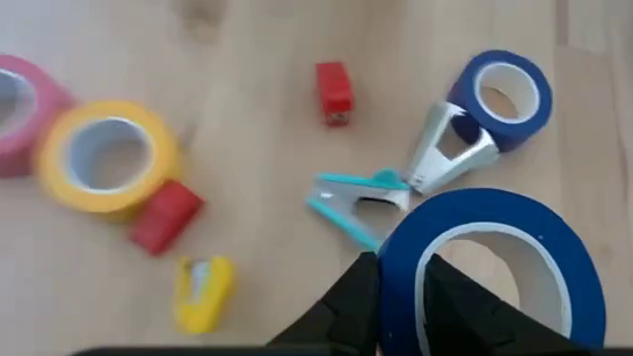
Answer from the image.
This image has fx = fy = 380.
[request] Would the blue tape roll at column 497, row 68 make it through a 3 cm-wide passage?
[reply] no
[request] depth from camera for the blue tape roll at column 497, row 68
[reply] The camera is 9.3 in from the blue tape roll at column 497, row 68.
